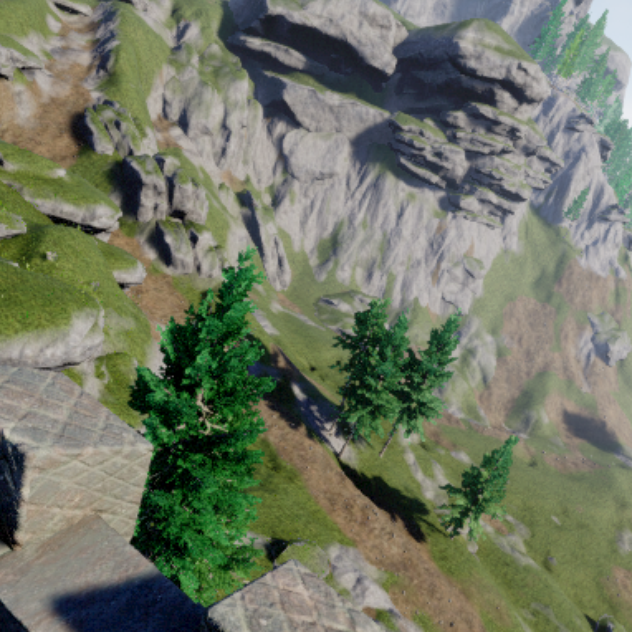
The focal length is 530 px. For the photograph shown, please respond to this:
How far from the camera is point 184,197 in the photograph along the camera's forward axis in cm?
5011

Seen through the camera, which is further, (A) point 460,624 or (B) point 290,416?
(B) point 290,416

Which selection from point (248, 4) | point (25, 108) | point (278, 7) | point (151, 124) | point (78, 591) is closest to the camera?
point (78, 591)

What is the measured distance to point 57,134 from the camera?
53.5 m

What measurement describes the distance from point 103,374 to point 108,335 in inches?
142

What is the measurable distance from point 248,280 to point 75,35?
67.5m

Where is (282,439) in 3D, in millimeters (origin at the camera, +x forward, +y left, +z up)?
(39711, 2471, -9486)

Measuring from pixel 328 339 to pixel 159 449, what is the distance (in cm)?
5326

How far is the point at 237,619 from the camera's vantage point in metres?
3.11

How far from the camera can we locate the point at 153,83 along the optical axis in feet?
234

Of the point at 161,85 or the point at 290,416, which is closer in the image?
the point at 290,416

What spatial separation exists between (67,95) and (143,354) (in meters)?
39.0

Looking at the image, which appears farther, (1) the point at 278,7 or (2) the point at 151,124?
(1) the point at 278,7

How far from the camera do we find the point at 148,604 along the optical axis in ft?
13.0

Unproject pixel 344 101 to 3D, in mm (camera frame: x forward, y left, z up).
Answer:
(80566, -4560, 31091)

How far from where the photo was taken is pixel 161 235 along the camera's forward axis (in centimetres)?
4869

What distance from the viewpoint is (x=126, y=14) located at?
69523 millimetres

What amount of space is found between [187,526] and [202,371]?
482cm

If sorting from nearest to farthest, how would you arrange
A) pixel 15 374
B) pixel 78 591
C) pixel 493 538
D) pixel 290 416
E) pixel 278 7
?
1. pixel 78 591
2. pixel 15 374
3. pixel 290 416
4. pixel 493 538
5. pixel 278 7

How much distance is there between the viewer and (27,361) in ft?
66.7

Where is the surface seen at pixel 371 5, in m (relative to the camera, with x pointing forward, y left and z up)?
(79.26, -8.25, 43.94)

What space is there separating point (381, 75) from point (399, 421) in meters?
57.8

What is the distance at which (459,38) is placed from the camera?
3049 inches
